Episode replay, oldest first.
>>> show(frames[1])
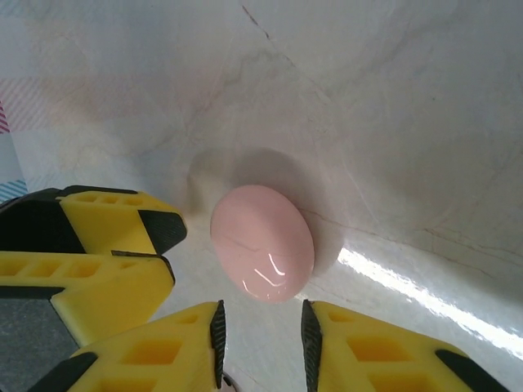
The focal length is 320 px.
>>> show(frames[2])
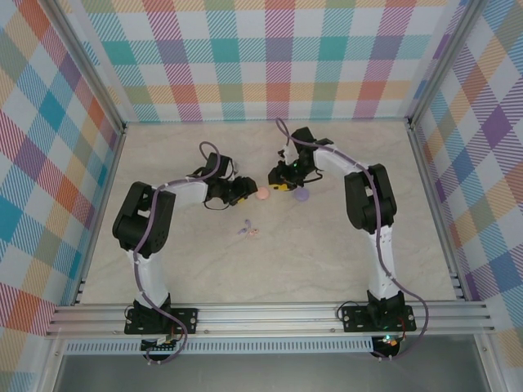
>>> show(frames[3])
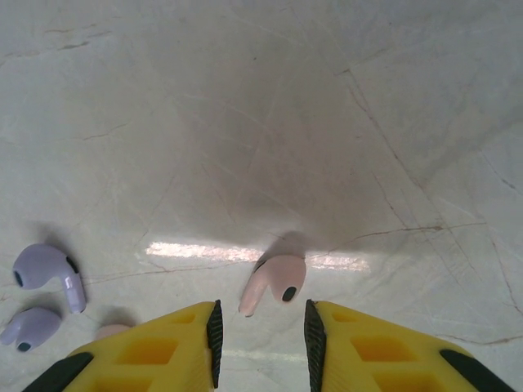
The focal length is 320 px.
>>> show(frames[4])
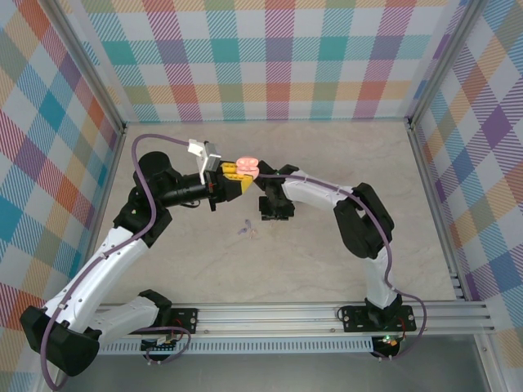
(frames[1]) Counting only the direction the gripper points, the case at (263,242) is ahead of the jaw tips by 2.9 centimetres.
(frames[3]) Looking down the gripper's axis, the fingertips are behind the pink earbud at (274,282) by 1.8 centimetres.
